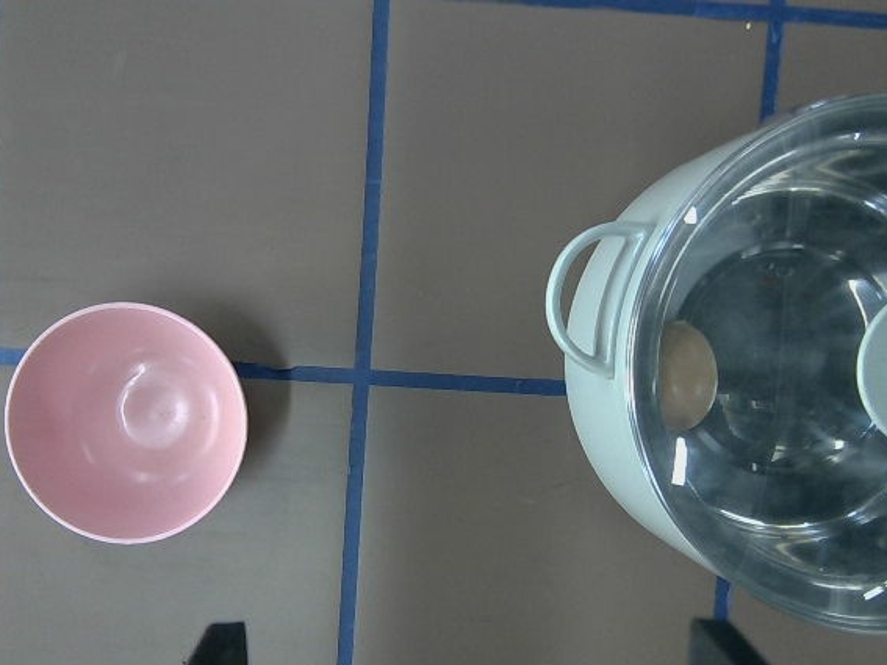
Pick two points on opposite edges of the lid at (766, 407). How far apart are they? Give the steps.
Actual size: about 21.7 cm
Edge pixels: (766, 129), (766, 600)
Size in the image = 600 - 129 = 471 px
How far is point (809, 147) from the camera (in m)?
0.331
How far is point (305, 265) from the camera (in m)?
0.453
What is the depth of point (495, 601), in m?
0.465
